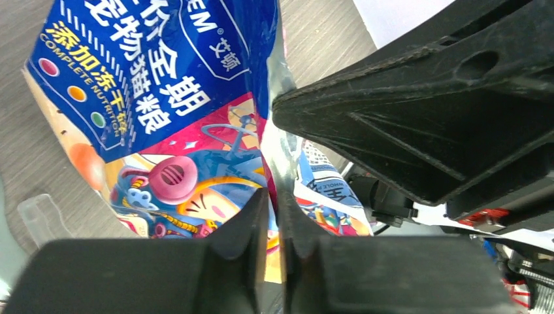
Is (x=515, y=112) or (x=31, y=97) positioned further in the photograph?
(x=31, y=97)

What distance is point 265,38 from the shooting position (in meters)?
0.116

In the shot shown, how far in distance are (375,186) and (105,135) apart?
419 mm

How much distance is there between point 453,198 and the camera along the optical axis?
11.2 centimetres

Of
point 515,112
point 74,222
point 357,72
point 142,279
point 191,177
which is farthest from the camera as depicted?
point 74,222

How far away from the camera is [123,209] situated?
21.1 cm

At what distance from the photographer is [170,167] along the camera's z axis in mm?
178

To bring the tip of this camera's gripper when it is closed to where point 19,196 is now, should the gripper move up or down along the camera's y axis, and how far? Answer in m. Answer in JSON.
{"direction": "down", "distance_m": 0.022}

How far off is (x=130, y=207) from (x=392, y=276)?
212 millimetres

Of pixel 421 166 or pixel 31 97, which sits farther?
pixel 31 97

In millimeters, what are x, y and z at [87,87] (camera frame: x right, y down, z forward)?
(-120, -44, 177)

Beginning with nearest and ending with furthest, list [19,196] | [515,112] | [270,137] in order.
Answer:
[515,112], [270,137], [19,196]

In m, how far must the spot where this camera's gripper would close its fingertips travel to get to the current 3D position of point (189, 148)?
0.059

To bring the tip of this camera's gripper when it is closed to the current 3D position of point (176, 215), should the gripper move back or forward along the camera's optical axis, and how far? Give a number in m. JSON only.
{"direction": "forward", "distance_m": 0.048}

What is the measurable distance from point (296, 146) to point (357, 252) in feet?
0.380

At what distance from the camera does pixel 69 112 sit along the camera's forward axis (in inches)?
7.55

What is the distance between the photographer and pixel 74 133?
0.668ft

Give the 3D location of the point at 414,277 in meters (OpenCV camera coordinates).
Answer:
(0.015, 0.013, 0.031)

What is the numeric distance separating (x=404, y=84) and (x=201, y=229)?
0.538 feet

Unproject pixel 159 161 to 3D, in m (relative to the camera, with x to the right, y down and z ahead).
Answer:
(-0.074, 0.002, 0.176)

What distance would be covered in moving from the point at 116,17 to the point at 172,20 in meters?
0.035

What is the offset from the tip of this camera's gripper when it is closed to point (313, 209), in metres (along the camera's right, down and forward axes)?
(0.025, 0.013, 0.023)

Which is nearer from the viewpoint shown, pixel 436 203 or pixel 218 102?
pixel 436 203

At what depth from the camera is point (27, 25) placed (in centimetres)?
28.6

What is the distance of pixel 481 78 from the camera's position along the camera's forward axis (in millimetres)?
72

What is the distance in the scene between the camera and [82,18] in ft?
0.497
